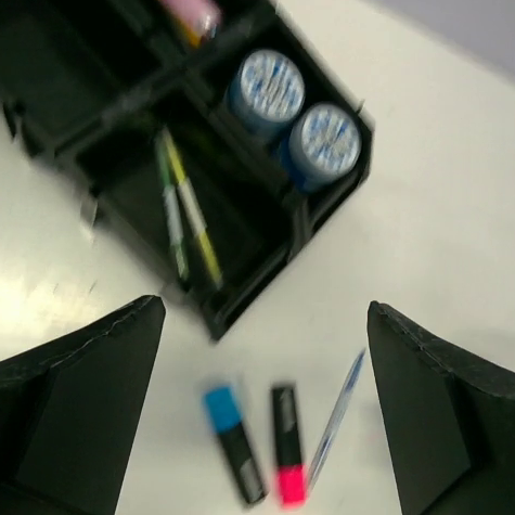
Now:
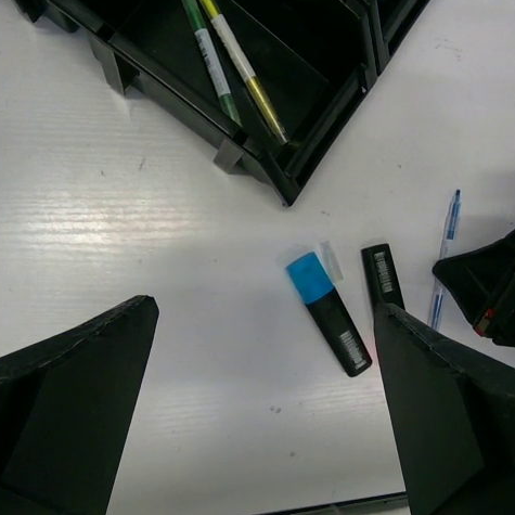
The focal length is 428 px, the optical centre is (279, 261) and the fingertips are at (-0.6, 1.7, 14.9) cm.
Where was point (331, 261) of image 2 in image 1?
[243, 396]
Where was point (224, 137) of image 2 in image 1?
[171, 275]
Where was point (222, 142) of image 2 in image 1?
[168, 279]
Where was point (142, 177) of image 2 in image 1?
[90, 297]
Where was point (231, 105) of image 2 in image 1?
[180, 252]
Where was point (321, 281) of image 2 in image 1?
[231, 413]
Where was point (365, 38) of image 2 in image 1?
[294, 225]
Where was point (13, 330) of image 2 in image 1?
out of view
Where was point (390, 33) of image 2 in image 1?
[314, 220]
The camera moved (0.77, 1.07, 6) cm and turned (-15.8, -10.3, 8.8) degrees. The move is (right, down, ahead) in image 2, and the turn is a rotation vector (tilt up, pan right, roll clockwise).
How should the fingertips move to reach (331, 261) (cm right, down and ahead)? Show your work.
Same point in image 1: (243, 396)
Lens distortion: small, but the parallax is too slight for a reliable depth
Estimated depth ≈ 34.3 cm
Right of the camera = (x - centre x) · depth / focal length = (331 - 279) · 34.3 / 428 = 4.2 cm
Down from the camera = (y - centre y) · depth / focal length = (261 - 261) · 34.3 / 428 = 0.0 cm
Offset = (right, down, depth) - fingertips = (4.2, 0.0, 34.3) - (-0.6, 1.7, 14.9) = (4.8, -1.7, 19.4) cm
Between the fingers? no
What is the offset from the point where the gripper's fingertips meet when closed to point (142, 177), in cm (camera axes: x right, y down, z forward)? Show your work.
Same point in image 1: (90, 297)
Lens distortion: small
With the camera's turn undone = (90, 297) rotated by (15.8, 10.3, -8.8) degrees = (174, 201)
Disparity in x = 174 - 142 = 32 px
Pixels from centre = 174 - 279 = -105 px
Depth = (focal length · move right - pixels from centre · move ahead) / disparity = (428 · 0.77 - (-105) · 6) / 32 = (329.56 - (-630)) / 32 = 959.56 / 32 = 30.0 cm
Right of the camera = (x - centre x) · depth / focal length = (142 - 279) · 30.0 / 428 = -9.6 cm
Down from the camera = (y - centre y) · depth / focal length = (177 - 261) · 30.0 / 428 = -5.9 cm
Offset = (right, down, depth) - fingertips = (-9.6, -5.9, 30.0) - (-0.6, 1.7, 14.9) = (-9.0, -7.6, 15.1) cm
Between the fingers? no
